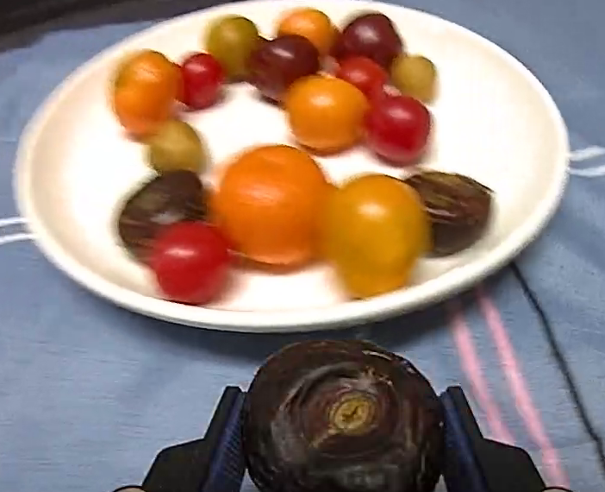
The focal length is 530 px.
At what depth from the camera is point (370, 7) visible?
315 mm

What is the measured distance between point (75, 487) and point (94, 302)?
77mm

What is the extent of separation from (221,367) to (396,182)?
88mm

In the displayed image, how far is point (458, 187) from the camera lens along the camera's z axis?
195 millimetres

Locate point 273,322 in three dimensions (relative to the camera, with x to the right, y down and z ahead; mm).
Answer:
(-8, 22, 153)

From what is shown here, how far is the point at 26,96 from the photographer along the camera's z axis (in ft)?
1.06

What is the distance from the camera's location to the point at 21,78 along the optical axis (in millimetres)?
343

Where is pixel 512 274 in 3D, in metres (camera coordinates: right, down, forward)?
(0.086, 0.011, 0.206)

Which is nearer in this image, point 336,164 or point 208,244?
point 208,244

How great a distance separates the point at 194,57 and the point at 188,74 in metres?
0.01

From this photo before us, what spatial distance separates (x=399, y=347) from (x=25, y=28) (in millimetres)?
396

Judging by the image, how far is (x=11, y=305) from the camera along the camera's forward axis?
0.20 m

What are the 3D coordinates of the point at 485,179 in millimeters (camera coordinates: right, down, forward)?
(85, -32, 235)

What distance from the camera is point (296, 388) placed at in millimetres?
105

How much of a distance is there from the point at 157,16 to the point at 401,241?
337 millimetres

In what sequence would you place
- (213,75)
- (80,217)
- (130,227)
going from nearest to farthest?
(130,227)
(80,217)
(213,75)

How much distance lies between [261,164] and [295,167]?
12mm

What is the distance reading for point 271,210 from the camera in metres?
0.18

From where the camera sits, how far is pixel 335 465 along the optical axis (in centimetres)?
9.3

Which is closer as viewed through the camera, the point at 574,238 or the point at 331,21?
the point at 574,238

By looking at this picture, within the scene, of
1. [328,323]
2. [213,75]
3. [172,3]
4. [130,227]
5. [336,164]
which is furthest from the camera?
[172,3]

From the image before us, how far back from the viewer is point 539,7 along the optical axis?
1.326 feet

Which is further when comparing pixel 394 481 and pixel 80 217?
pixel 80 217
